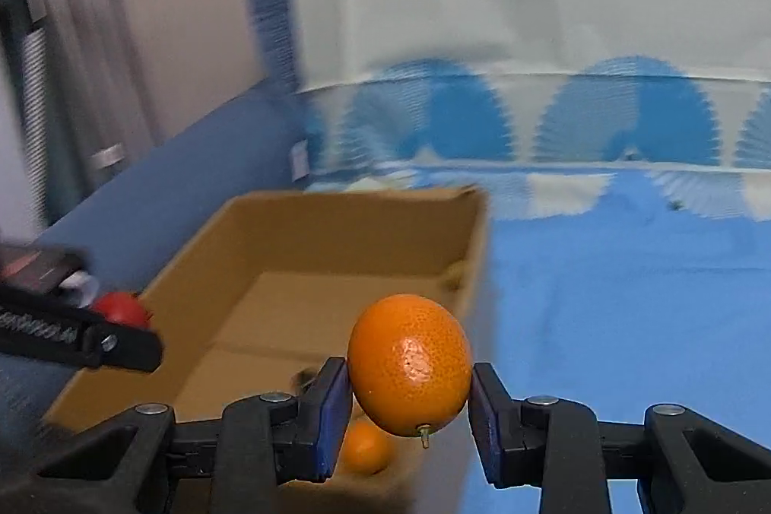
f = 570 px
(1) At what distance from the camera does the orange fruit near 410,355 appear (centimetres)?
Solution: 13.1
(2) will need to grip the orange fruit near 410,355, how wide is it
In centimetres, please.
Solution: 3.0
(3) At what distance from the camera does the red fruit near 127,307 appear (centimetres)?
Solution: 22.1
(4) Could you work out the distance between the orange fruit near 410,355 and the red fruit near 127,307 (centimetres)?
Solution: 15.1
